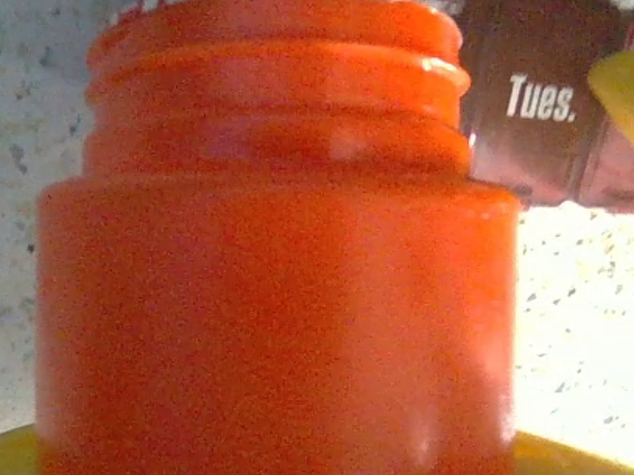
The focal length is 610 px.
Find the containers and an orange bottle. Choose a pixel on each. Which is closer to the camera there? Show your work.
Containers: pixel (541, 102), depth ~ 10.8 cm
Orange bottle: pixel (270, 287), depth ~ 4.7 cm
Compare the depths: 4.7 < 10.8
Closer: orange bottle
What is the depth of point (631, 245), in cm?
15.8
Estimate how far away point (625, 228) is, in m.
0.156
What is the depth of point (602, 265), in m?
0.157
